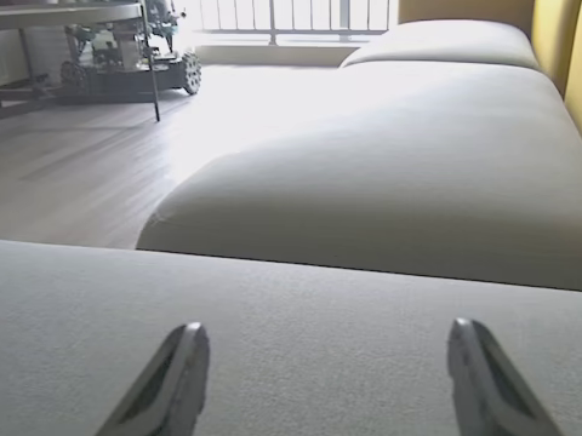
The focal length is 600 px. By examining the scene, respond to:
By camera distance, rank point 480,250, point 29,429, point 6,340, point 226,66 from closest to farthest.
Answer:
point 29,429 < point 6,340 < point 480,250 < point 226,66

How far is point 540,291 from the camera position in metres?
0.41

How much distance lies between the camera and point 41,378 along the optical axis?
13.30 inches

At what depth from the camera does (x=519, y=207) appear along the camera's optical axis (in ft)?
2.04

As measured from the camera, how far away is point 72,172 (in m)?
1.95

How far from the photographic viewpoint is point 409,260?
60.9 cm

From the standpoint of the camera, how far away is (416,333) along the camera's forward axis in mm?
360

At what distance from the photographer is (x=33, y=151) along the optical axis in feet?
7.15

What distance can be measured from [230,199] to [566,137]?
49.7 cm

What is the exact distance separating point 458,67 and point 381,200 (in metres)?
0.81

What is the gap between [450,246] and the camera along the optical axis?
1.980ft

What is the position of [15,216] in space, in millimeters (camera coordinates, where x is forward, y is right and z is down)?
(1635, -732, -3)

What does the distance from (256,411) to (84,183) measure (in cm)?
165.7

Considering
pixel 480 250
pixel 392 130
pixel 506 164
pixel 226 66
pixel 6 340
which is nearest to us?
pixel 6 340

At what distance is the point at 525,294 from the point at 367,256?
9.17 inches

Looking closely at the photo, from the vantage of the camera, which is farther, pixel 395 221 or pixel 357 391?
pixel 395 221

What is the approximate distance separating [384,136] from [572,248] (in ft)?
1.15

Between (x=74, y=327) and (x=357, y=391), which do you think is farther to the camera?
(x=74, y=327)

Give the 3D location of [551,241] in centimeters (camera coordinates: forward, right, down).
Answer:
(58.4, 25.8, 2.4)

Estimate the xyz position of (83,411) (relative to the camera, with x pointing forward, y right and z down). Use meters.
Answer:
(0.309, -0.106, 0.099)

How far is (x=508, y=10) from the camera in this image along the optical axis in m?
2.39

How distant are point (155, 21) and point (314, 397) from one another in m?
2.80

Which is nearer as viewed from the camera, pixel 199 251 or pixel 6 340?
pixel 6 340
